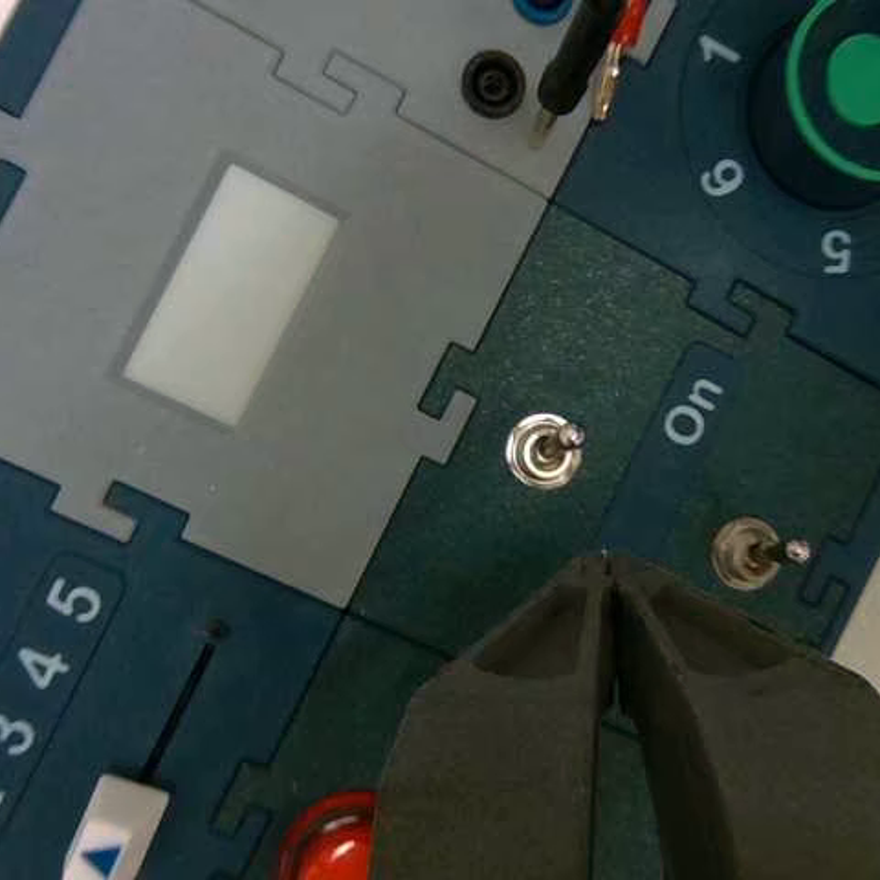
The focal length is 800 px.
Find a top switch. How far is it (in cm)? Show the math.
Pixel: (543, 451)
Edges: (505, 451), (582, 451)
Span in the image = 582 - 505 = 77 px
Actual span ≈ 1.7 cm
Distance = focal length · actual span / span in the image = 800 · 1.7 / 77 = 17.7 cm
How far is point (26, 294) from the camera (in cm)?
15.7
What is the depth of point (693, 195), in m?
0.18
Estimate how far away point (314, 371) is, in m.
0.17
